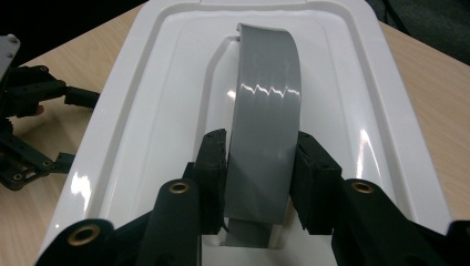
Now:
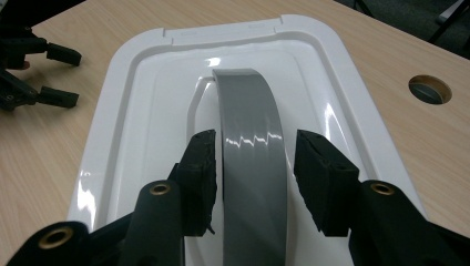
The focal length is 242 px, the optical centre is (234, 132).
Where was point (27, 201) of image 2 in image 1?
out of view
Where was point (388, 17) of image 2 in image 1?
[422, 30]
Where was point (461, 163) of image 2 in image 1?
out of view
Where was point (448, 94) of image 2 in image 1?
out of view
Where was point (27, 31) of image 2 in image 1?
[43, 73]
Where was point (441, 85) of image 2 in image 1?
out of view
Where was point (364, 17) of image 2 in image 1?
[453, 63]
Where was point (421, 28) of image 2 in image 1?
[459, 44]
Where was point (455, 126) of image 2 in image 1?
out of view
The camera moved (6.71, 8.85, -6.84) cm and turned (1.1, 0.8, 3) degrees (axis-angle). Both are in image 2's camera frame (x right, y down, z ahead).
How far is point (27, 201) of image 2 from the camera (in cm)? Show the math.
In image 1: out of view, so can't triangulate
Estimated depth ≈ 26.3 cm
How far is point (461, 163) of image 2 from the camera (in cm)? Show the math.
In image 1: out of view, so can't triangulate
Estimated depth ≈ 25.6 cm
